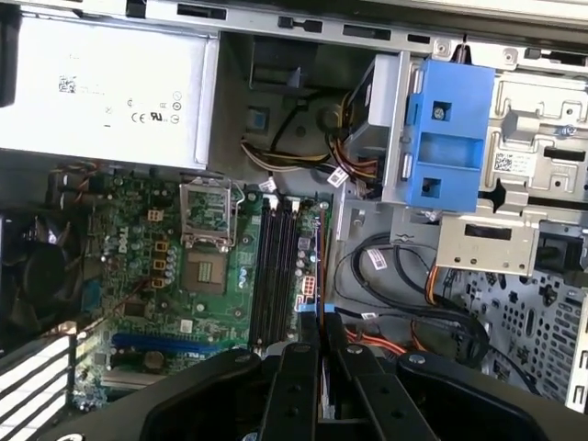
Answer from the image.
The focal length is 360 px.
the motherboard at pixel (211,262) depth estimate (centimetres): 36.0
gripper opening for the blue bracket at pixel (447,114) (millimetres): 44
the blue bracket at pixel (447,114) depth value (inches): 8.1
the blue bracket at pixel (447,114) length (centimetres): 8.1
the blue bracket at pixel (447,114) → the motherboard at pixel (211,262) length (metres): 0.250
